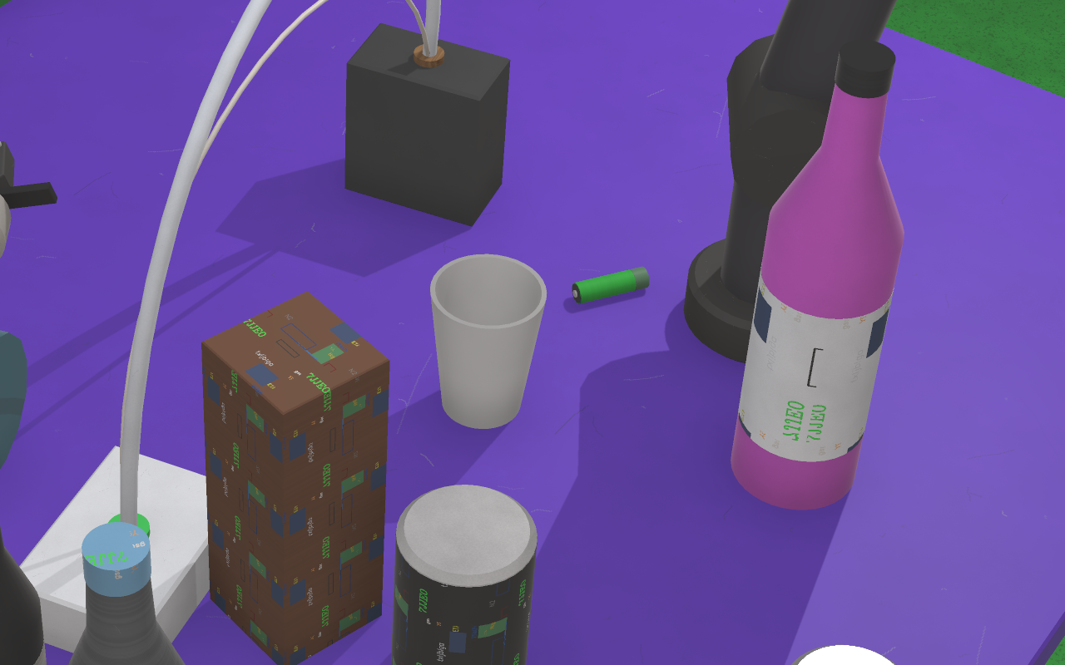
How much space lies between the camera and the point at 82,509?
4.498 ft

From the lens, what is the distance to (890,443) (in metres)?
1.513

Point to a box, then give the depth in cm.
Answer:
(295, 477), 125.2 cm

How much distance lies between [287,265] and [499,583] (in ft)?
1.358

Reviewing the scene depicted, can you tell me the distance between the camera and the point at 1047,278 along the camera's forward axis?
1647mm

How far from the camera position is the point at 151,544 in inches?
53.30

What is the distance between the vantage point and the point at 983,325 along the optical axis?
1.605 metres

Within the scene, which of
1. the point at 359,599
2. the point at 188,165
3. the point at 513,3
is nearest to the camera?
the point at 188,165

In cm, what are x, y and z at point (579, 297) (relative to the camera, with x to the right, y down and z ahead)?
(3.0, -2.3, 158.9)

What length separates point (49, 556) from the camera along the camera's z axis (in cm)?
134.2

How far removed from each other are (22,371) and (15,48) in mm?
420

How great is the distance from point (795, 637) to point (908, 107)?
0.541 m

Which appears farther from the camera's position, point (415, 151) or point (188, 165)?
point (415, 151)

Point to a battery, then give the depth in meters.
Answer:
[610,285], 1.594 meters

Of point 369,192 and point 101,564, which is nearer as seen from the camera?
point 101,564

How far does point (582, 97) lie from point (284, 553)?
59.2 cm

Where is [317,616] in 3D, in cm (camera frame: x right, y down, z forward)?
(-11.7, 15.5, 133.4)

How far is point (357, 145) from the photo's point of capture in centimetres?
164.4

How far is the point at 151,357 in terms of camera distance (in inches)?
60.27
